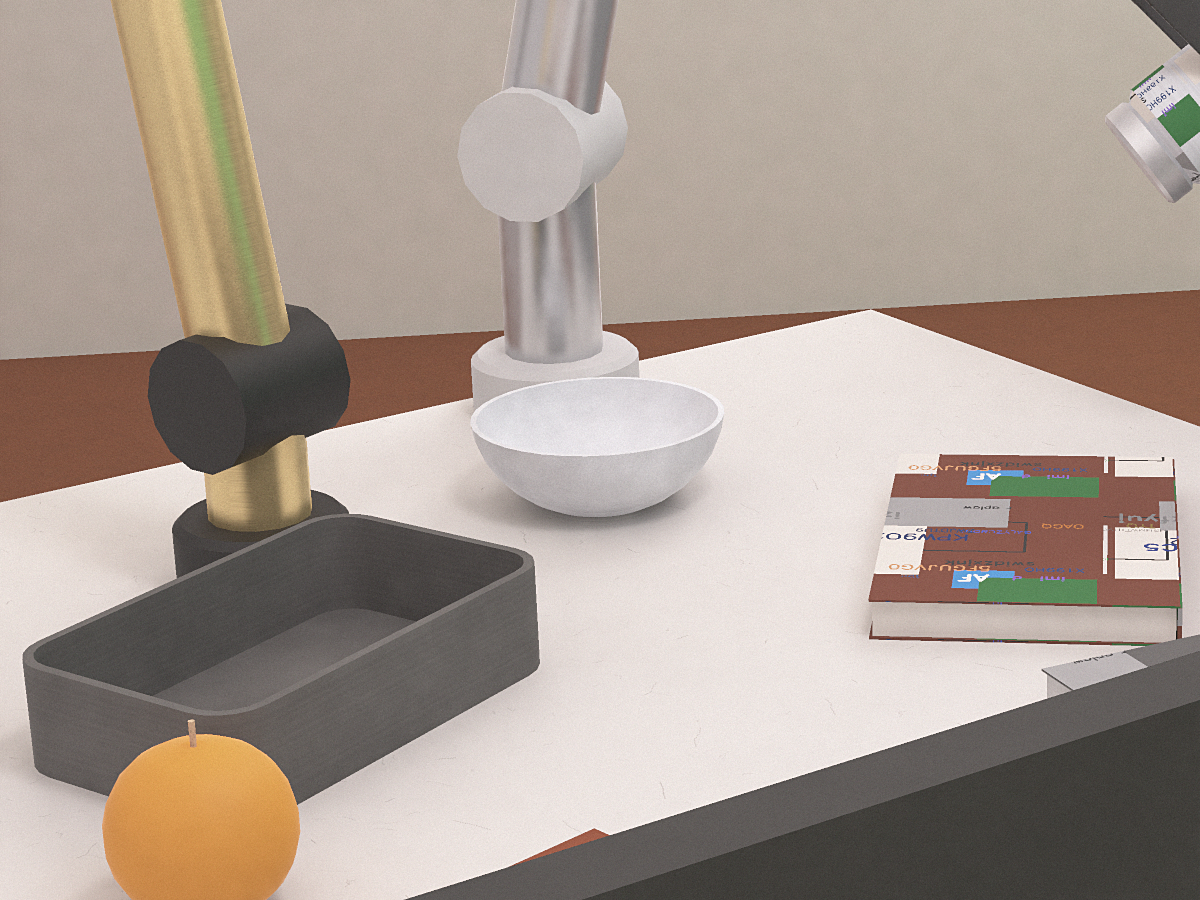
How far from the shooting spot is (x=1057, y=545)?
1.363 meters

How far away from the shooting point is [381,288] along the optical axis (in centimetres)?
434.5

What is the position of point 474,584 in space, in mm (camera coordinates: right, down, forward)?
(-57, 61, 1323)

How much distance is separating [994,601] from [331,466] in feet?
1.406

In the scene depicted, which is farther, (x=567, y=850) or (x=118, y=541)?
(x=118, y=541)

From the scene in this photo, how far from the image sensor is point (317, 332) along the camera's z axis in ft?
4.545

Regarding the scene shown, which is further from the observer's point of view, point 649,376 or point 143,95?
point 649,376

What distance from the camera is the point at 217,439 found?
1357 millimetres

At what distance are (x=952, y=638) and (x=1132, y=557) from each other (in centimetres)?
10.0

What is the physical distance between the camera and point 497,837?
114.2 centimetres

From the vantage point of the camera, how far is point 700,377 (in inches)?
67.01

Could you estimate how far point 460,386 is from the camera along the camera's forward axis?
411.8cm

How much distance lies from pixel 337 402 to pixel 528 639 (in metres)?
0.176

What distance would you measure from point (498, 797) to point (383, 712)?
6.9 centimetres

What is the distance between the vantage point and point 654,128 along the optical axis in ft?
14.084

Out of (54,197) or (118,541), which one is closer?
(118,541)

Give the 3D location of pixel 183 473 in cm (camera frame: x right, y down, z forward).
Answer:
(-22.6, 1.3, 157.8)
